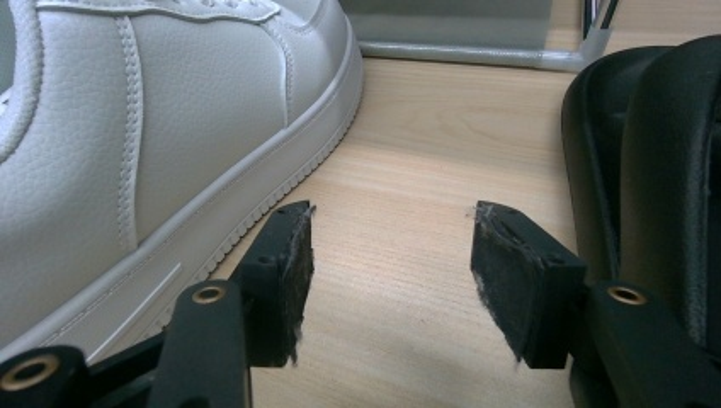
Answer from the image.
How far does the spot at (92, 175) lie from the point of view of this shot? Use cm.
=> Estimated at 10.0 cm.
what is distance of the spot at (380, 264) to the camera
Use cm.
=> It's 15.0 cm away.
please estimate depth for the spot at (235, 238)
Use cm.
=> Maybe 16.1 cm.
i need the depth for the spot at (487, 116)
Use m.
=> Roughly 0.210 m.
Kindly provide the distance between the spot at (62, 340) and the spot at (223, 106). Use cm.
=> Roughly 8.9 cm in a straight line.
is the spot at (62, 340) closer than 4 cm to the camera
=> No
